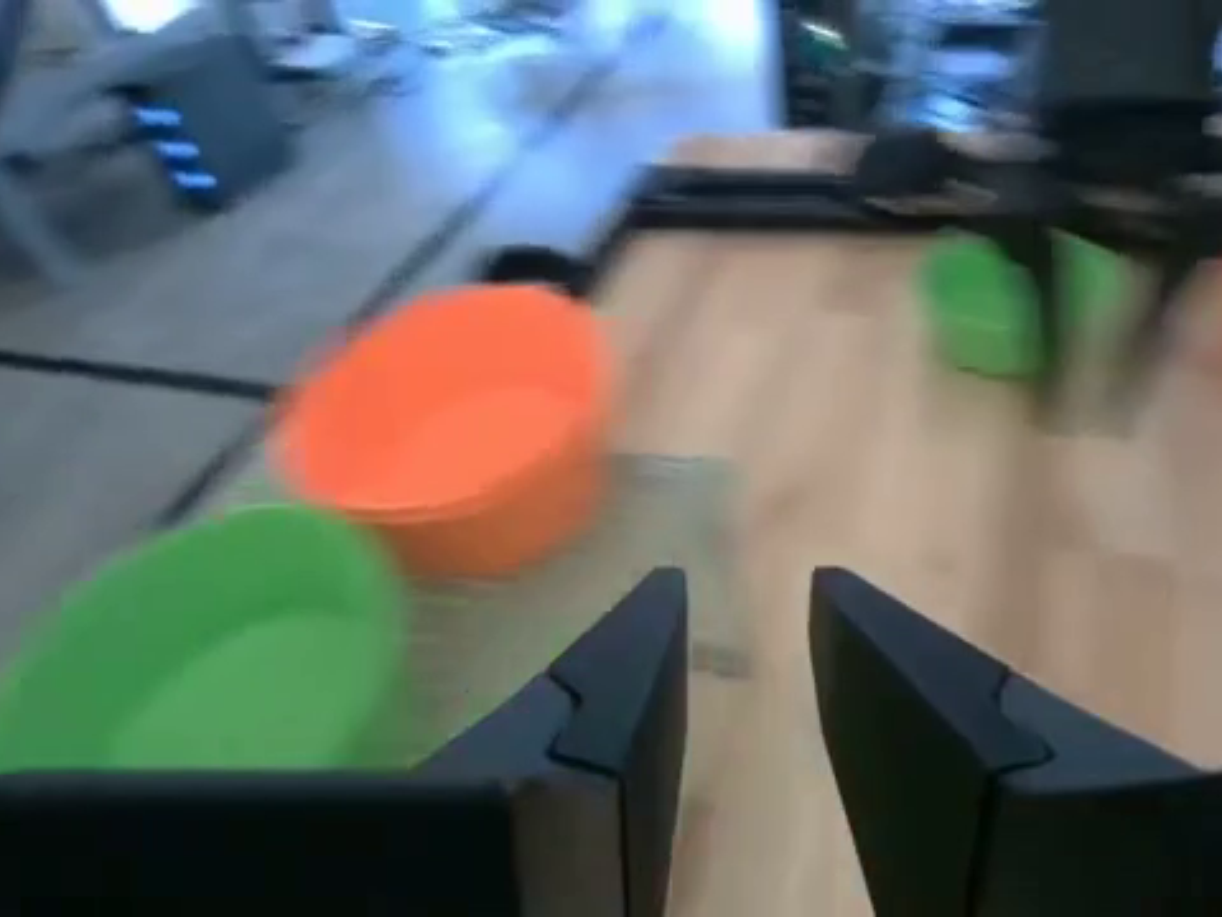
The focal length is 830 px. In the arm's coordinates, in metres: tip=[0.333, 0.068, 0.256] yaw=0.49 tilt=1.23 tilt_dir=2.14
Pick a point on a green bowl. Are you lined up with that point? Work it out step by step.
Green bowl: at (192, 648)
Where the gripper would land if lowered vertically: below the image
Error right in the image ≈ -0.191 m
Error up in the image ≈ 0.093 m
Image right, in the arm's axes = (cos(yaw), sin(yaw)) = (cos(0.49), sin(0.49)) = (0.882, 0.471)
Image up, in the arm's axes = (-sin(yaw), cos(yaw)) = (-0.471, 0.882)
Move = error right * image right + error up * image up = -0.191 * (0.882, 0.471) + 0.093 * (-0.471, 0.882) = (-0.212, -0.008) m
Target = tip + move = (0.333, 0.068) + (-0.212, -0.008) = (0.121, 0.060) m
Distance to move = sqrt((-0.212)^2 + (-0.008)^2) = 0.212 m
Lined up (within 0.02 m)? 0.212 >= 0.02, so no
